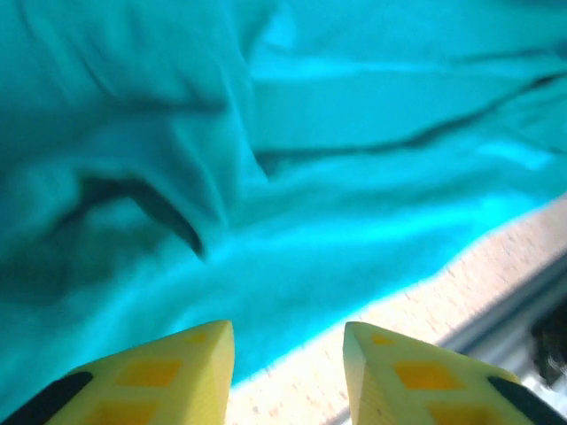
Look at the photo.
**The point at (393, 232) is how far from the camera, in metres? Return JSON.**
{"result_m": 0.203}

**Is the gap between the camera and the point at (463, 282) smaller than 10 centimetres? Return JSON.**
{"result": false}

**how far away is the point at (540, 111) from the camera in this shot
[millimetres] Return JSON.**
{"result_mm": 289}

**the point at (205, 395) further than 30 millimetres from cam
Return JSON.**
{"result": true}

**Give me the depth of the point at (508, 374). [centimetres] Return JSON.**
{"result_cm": 6.4}

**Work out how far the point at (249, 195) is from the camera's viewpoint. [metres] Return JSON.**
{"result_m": 0.158}

